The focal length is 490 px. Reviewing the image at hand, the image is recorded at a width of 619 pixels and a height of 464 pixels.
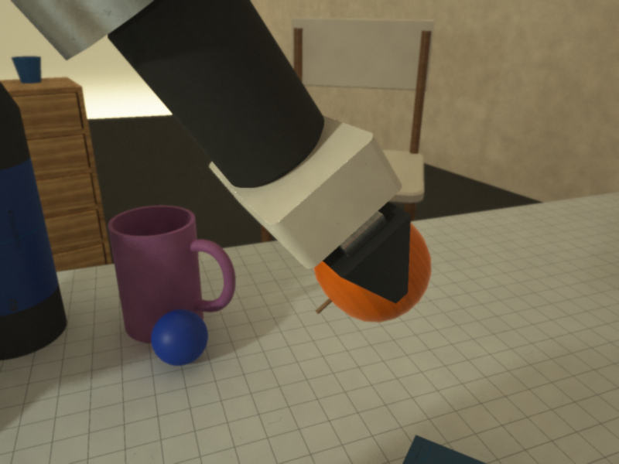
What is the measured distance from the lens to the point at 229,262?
0.39 metres

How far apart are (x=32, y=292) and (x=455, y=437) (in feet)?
1.08

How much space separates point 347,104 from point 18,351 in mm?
3476

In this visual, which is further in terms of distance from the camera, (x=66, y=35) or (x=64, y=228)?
(x=64, y=228)

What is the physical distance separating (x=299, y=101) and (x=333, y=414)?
0.23 meters

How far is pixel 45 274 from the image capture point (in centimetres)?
38.9

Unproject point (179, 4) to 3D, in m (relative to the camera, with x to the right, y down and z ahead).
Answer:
(-0.041, -0.073, 0.156)

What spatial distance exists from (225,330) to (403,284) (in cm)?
24.0

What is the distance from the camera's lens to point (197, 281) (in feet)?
1.36

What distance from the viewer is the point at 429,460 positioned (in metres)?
0.27

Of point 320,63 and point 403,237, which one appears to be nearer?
point 403,237

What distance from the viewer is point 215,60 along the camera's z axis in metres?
0.17

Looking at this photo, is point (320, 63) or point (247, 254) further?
point (320, 63)

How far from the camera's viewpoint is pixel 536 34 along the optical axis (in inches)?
92.05

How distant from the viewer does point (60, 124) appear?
1477 millimetres

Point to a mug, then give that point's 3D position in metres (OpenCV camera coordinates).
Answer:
(162, 267), at (-0.115, 0.027, 0.380)

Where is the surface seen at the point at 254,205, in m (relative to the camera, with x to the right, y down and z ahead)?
(-0.022, -0.011, 0.196)

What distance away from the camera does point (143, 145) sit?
3.43m
